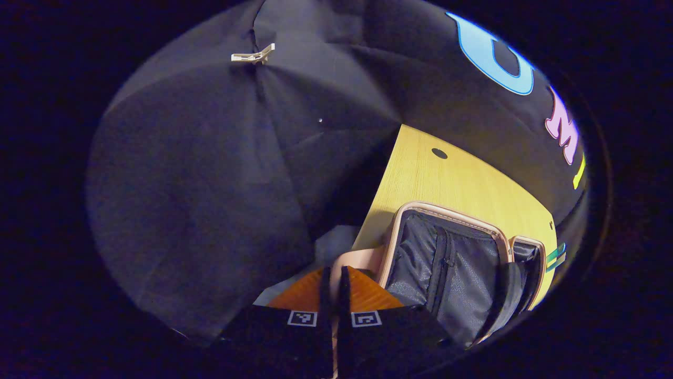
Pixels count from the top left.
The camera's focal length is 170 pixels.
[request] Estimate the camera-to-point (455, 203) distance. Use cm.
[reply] about 29.9 centimetres
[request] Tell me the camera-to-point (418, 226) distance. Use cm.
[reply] about 20.1 centimetres
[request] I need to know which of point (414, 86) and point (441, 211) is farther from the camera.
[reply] point (414, 86)
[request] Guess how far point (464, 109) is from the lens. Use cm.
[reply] about 34.2 centimetres
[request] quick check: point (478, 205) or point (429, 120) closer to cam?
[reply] point (478, 205)
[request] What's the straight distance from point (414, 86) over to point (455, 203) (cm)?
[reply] about 38.7 centimetres
